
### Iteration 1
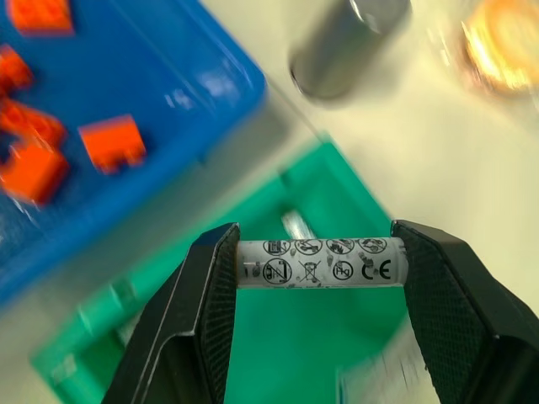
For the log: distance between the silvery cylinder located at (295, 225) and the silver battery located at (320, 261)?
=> 12.6 cm
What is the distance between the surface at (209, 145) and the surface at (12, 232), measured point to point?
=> 12.1 cm
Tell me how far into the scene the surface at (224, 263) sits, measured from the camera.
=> 8.1 cm

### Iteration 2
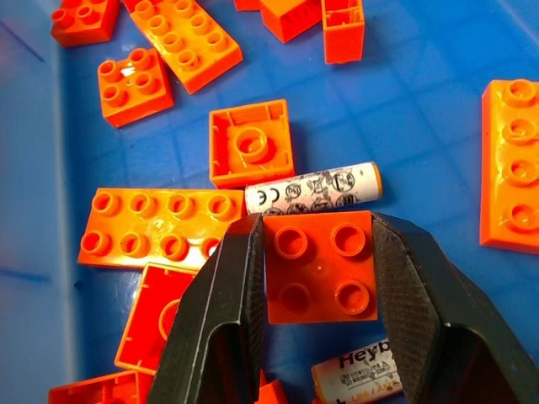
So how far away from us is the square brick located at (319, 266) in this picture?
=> 10.1 cm
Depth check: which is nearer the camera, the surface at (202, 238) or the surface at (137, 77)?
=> the surface at (202, 238)
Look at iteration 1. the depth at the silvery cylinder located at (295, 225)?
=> 21.9 cm

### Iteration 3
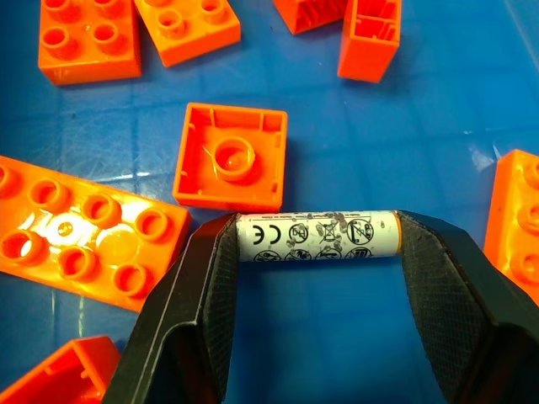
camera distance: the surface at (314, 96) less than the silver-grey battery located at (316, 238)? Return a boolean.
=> false
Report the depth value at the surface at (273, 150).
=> 10.9 cm

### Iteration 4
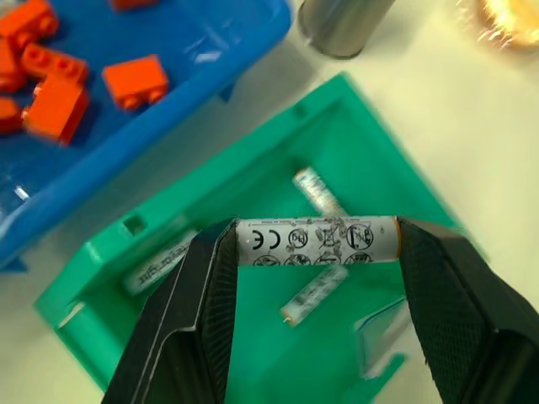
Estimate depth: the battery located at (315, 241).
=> 9.7 cm
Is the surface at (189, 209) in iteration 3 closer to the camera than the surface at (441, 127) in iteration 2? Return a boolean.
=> true
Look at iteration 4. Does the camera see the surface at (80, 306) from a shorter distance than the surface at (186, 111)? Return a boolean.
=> true
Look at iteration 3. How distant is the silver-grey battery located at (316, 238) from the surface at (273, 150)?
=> 3.3 cm
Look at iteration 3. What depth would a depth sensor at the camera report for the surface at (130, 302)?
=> 9.1 cm
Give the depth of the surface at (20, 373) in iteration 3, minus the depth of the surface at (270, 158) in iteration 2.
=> -4.1 cm
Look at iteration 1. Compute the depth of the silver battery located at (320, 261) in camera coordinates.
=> 9.3 cm
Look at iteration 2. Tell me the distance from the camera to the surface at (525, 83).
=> 12.2 cm
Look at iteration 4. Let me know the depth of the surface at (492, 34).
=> 31.4 cm
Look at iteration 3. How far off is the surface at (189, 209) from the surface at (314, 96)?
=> 6.3 cm
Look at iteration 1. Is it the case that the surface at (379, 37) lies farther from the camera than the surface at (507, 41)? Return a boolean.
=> false
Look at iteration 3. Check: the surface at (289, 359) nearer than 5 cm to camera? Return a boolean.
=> false
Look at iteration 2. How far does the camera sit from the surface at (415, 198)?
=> 12.5 cm
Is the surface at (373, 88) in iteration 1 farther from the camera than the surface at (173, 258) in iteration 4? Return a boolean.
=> true
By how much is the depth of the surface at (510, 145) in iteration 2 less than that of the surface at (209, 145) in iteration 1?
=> 6.9 cm
